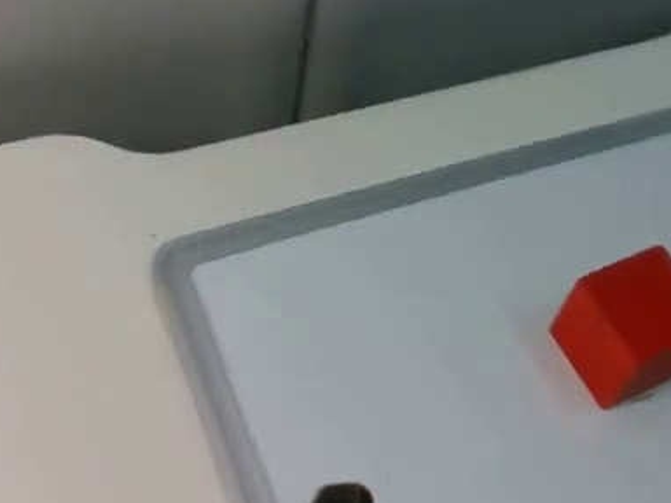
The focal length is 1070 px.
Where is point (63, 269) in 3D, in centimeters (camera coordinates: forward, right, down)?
(51.6, -12.6, 0.9)

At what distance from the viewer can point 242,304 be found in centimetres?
51.1

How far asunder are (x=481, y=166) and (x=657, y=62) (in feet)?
0.52

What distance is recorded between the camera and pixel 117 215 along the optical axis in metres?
0.54

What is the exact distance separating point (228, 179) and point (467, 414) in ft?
0.57

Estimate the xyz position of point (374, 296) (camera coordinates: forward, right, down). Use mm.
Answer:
(520, 19, 22)

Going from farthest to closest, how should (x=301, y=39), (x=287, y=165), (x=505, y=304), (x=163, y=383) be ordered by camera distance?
(x=301, y=39), (x=287, y=165), (x=505, y=304), (x=163, y=383)

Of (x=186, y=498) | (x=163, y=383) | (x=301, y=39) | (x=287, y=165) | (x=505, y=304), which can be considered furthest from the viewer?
(x=301, y=39)

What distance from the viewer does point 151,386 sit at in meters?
0.48

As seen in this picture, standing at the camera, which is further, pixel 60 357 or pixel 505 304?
pixel 505 304

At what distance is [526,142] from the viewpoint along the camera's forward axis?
595 millimetres

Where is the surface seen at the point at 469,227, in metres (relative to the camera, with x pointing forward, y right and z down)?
(0.552, 0.069, -0.012)

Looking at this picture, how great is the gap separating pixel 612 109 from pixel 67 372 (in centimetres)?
33.9

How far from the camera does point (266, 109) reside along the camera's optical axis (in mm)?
664

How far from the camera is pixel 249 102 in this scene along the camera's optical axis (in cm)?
65.3

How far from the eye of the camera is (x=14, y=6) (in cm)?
54.1

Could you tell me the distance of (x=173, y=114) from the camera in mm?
641

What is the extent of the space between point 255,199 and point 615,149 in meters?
0.21

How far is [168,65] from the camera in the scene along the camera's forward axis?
608 mm

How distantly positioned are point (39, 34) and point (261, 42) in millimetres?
122

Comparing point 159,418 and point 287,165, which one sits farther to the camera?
point 287,165

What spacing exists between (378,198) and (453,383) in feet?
0.37
